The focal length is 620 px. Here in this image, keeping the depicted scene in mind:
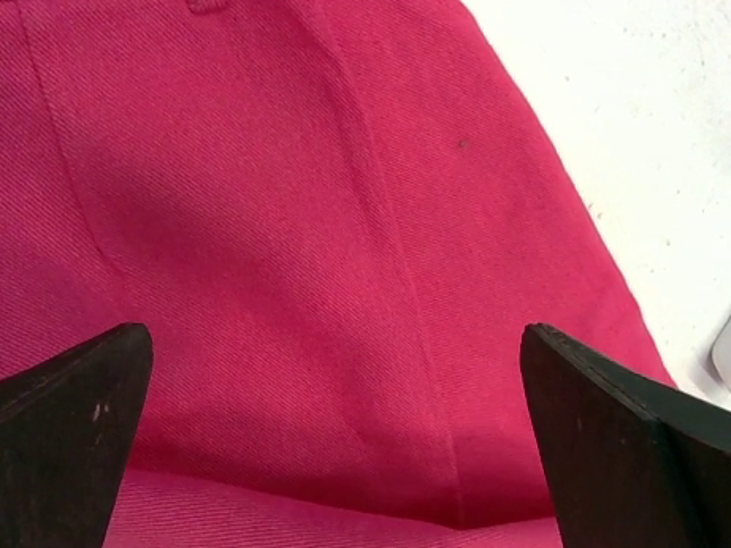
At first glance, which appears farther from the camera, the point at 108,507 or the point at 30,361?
the point at 30,361

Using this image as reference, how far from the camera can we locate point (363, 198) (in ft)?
0.812

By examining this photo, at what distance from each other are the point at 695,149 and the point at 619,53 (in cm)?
7.3

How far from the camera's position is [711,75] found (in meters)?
0.324

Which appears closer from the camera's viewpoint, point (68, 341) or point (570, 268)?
point (68, 341)

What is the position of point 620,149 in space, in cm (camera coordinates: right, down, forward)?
(12.7, -6.2, 30.7)

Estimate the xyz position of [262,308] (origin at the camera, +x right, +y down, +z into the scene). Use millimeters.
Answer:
(-40, 13, 239)

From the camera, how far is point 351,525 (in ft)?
0.774

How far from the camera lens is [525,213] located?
0.282 meters

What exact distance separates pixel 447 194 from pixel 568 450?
6.42 inches

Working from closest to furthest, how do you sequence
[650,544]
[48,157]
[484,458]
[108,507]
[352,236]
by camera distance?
1. [650,544]
2. [108,507]
3. [48,157]
4. [352,236]
5. [484,458]

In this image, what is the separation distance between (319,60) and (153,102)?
63mm

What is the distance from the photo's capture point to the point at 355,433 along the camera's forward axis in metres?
0.262

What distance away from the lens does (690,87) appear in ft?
1.046

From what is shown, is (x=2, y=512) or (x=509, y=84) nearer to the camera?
(x=2, y=512)

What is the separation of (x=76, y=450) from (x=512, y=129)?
0.218 meters

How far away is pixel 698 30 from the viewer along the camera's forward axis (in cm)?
31.5

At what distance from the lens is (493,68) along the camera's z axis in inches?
10.24

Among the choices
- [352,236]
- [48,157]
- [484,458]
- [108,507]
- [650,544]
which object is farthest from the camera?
[484,458]

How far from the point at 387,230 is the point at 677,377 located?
0.685 ft

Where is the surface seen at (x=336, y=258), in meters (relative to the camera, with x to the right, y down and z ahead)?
(-0.011, -0.006, 0.246)

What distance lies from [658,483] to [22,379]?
101 mm

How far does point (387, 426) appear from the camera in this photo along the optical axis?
0.267 metres
